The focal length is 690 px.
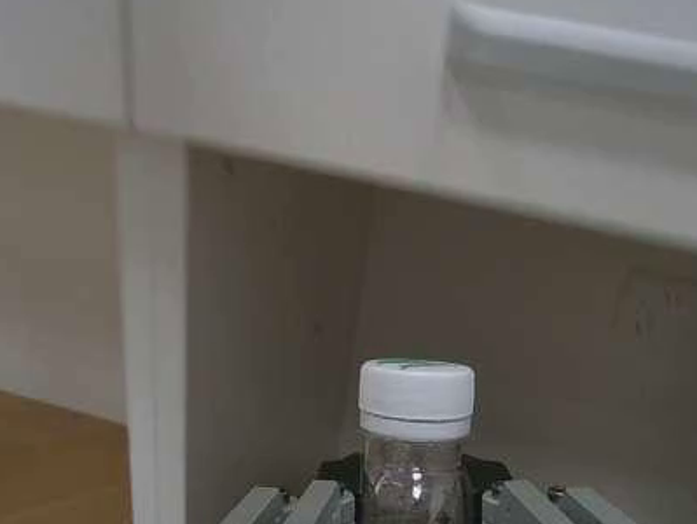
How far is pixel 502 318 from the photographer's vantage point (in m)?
0.750

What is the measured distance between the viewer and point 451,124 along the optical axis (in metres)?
0.244

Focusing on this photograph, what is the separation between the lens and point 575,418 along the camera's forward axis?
0.770m

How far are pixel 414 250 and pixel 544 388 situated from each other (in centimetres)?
21.9

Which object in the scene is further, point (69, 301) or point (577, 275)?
point (69, 301)

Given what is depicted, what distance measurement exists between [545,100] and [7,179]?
846 millimetres

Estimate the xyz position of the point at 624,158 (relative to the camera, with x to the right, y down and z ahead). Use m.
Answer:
(0.094, -0.035, 0.232)

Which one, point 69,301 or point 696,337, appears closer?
point 696,337

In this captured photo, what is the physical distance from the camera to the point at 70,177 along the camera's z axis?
880mm

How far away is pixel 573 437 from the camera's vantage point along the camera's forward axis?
773 millimetres

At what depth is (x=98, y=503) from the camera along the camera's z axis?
2.722ft

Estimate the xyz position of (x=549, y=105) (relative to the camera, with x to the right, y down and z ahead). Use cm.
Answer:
(6.8, -5.2, 23.2)

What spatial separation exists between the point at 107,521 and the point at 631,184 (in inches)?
30.27

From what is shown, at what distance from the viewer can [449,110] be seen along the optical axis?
243 mm

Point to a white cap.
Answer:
[418,421]

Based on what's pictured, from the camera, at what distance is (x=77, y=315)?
948mm

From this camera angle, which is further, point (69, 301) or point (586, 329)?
point (69, 301)

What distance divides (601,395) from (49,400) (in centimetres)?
77.0
